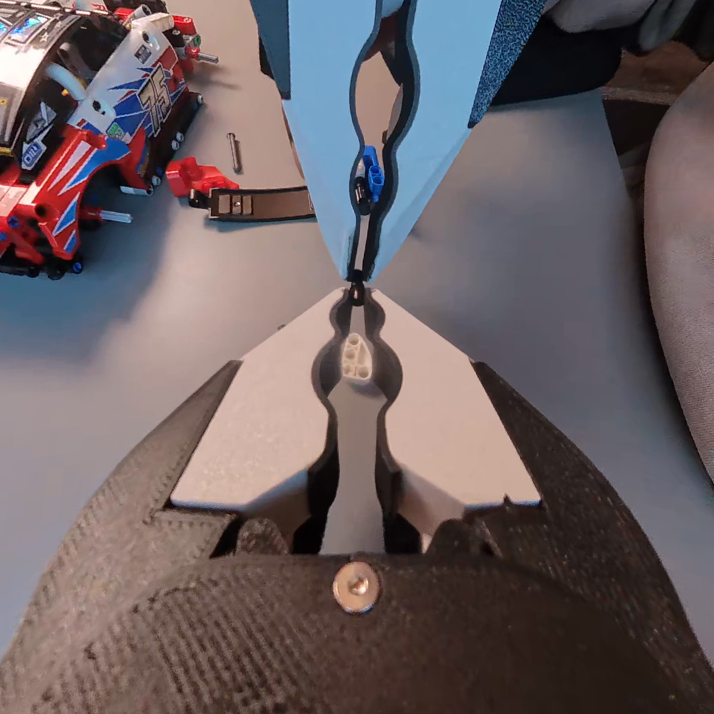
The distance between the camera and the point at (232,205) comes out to 22 cm.
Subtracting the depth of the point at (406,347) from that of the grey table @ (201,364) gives 9 cm.
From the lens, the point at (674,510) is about 17 cm away.
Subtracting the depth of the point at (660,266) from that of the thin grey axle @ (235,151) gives 4 cm.
